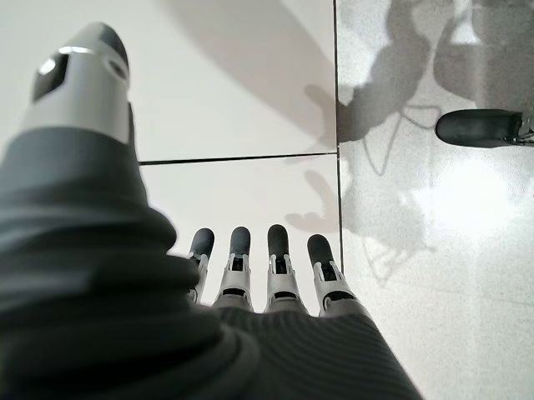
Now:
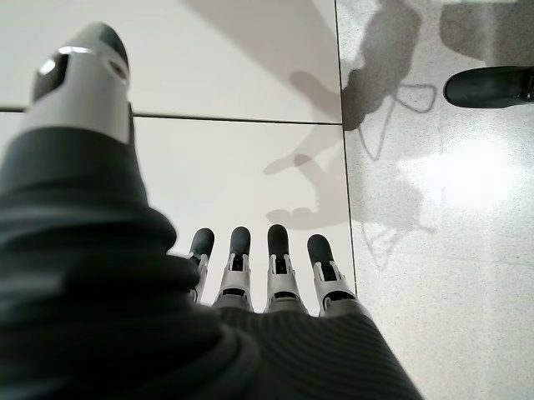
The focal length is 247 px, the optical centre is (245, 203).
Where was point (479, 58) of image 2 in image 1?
[470, 99]
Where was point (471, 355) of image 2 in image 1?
[455, 388]
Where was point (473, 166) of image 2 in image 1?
[461, 201]
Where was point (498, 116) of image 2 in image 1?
[486, 155]
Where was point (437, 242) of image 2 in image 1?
[425, 272]
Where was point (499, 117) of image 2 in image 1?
[487, 156]
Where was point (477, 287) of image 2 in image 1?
[462, 320]
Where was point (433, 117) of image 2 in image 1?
[424, 151]
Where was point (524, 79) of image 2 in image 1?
[510, 124]
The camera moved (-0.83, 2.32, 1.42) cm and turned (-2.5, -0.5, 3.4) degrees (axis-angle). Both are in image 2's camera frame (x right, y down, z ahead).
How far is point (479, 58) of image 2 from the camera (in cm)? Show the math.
In image 1: (470, 99)
Lens distortion: too large to triangulate
Estimated depth ≈ 49.1 cm
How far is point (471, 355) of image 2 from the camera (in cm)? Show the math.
In image 1: (455, 388)
Lens distortion: small
Without the rotation = (455, 388) rotated by (2.5, 0.5, -3.4) degrees = (462, 361)
Shift in x = 462 − 471 = -9 px, too small to triangulate
Estimated depth ≈ 56.8 cm
